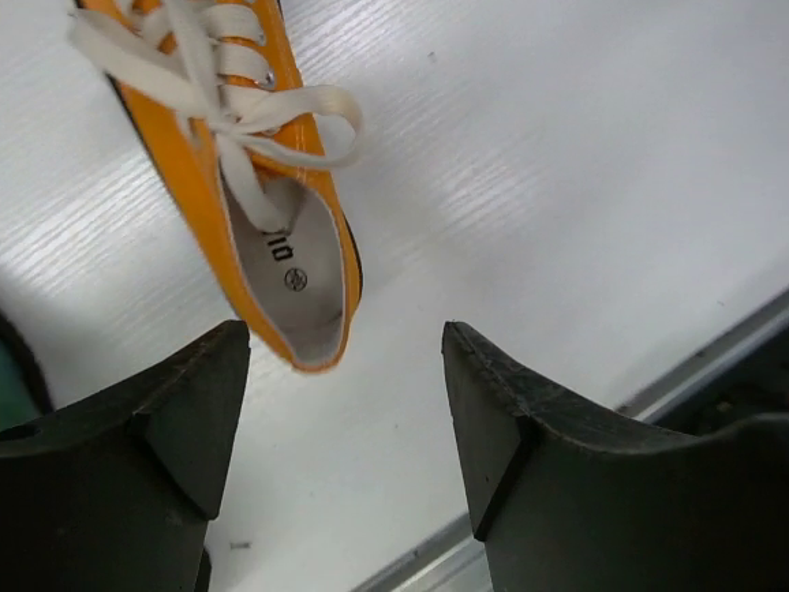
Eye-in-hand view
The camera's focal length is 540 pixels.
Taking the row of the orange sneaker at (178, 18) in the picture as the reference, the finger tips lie below it.
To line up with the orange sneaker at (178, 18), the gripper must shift left.
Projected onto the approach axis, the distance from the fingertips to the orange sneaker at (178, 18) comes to 96 mm.
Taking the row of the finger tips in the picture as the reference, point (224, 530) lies below it.
